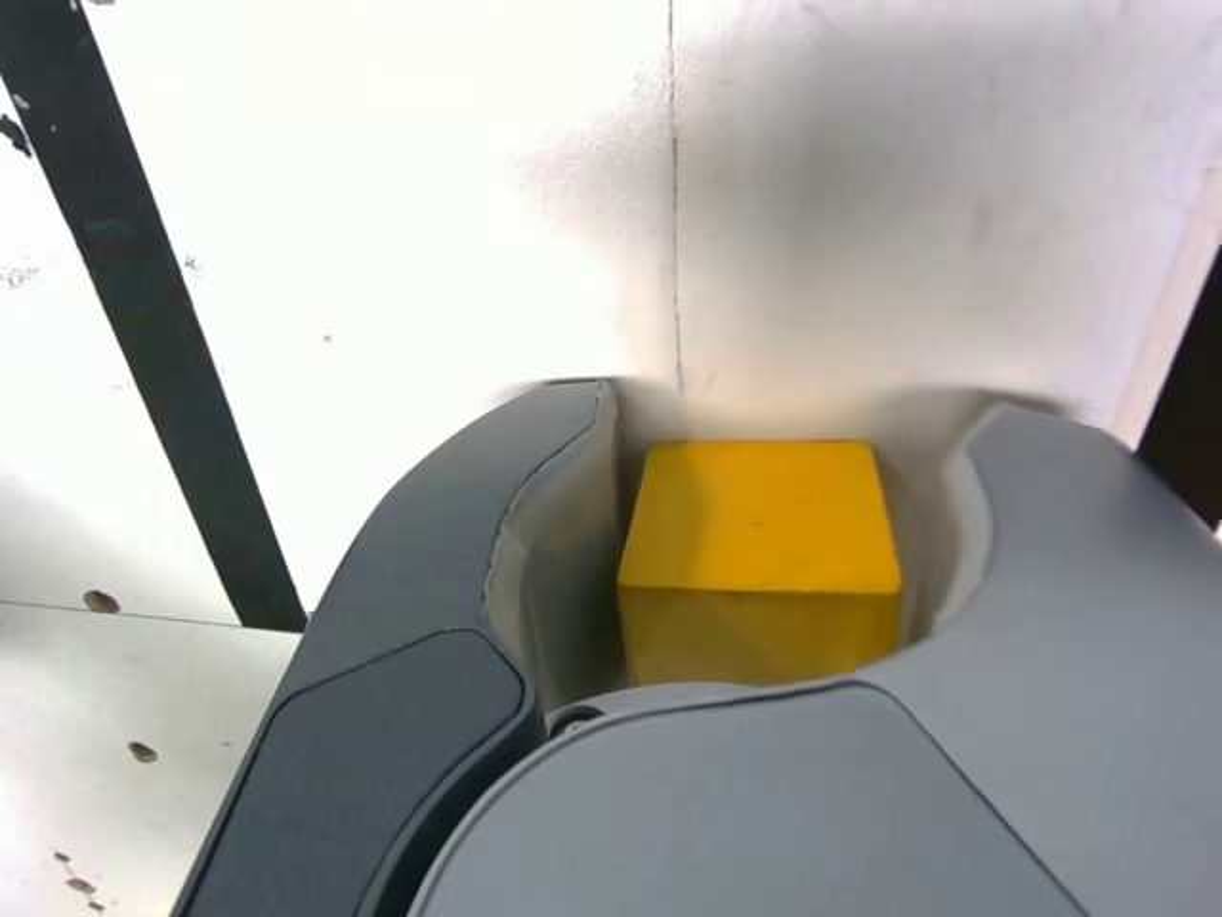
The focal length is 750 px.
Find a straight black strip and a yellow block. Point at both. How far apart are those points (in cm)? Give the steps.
Straight black strip: pixel (52, 67), depth ~ 12.1 cm
Yellow block: pixel (760, 568), depth ~ 11.0 cm
Gap in the image plane ~ 13.9 cm
Depth gap = 12.1 - 11.0 = 1.1 cm
Distance = sqrt(gap in the image plane**2 + depth gap**2) = sqrt(13.9**2 + 1.1**2) = 13.9 cm
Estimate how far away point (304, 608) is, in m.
0.183
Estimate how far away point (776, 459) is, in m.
0.130
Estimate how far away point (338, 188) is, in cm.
12.4
